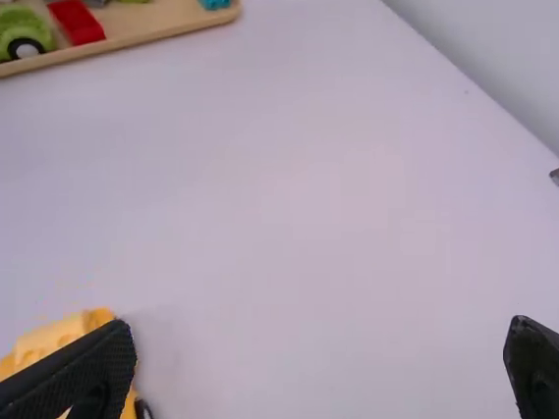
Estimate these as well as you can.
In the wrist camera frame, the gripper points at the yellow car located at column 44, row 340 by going down.
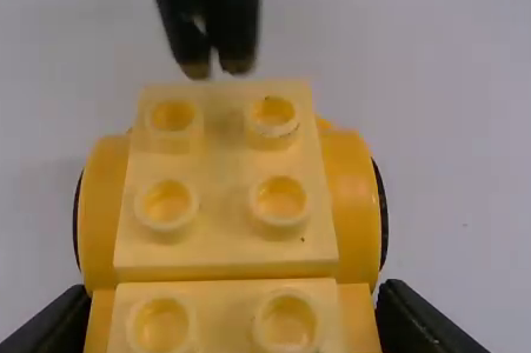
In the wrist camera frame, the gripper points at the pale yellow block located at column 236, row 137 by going up.
